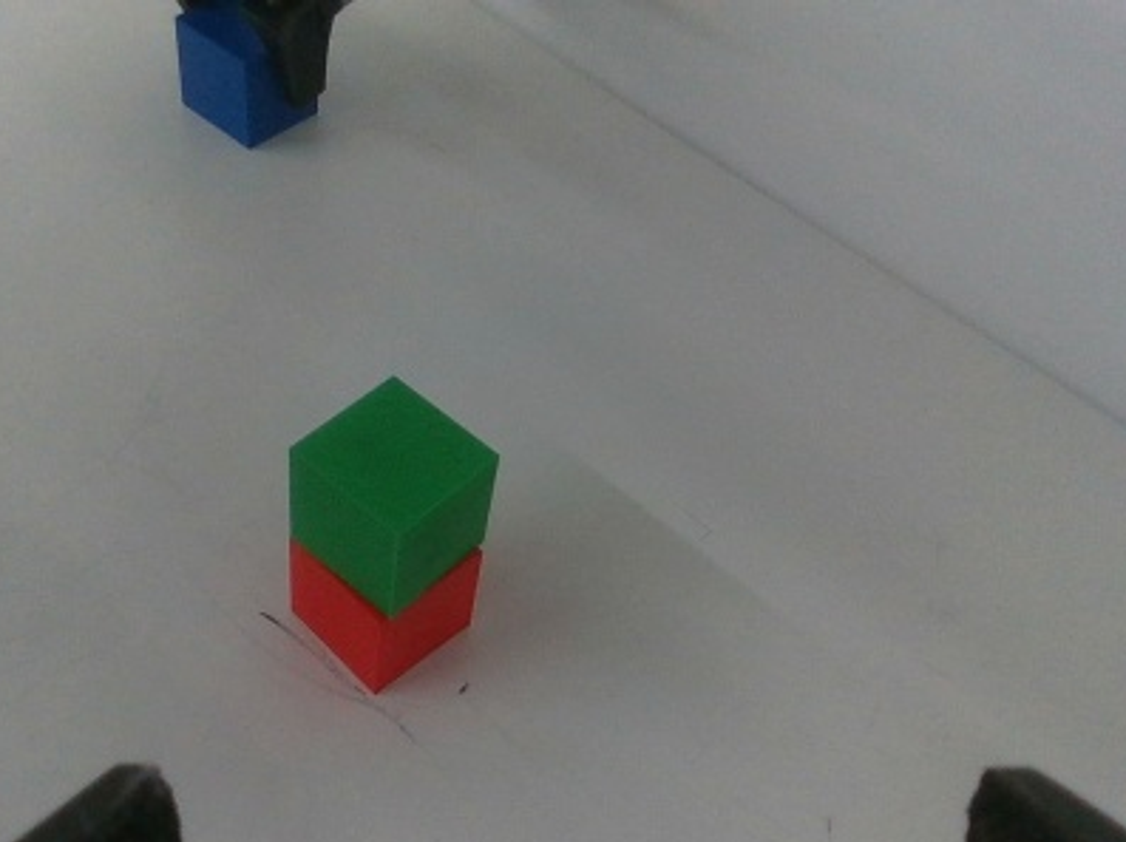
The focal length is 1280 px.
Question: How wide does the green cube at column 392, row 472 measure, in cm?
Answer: 6.8 centimeters

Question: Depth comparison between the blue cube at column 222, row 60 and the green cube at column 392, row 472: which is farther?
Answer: The blue cube

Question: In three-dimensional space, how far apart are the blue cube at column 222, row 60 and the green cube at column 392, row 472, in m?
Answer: 0.314 meters

